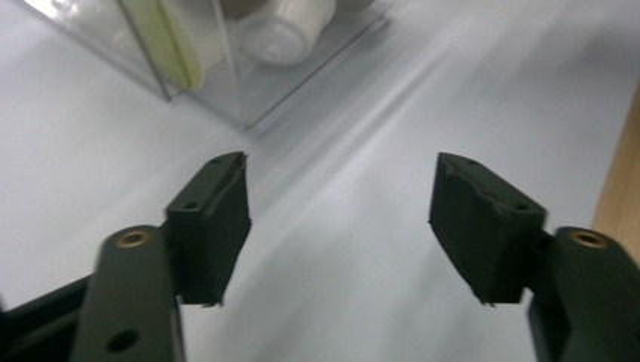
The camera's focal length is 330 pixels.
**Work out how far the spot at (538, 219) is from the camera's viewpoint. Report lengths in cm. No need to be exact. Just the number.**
7

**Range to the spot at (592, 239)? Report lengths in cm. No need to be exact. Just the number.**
7

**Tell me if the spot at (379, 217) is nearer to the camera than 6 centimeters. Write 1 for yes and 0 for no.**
0

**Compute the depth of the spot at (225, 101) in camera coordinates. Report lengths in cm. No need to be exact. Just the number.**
17

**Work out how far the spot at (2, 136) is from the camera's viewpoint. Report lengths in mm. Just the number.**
158

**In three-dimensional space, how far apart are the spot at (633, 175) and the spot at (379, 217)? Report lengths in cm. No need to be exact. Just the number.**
14

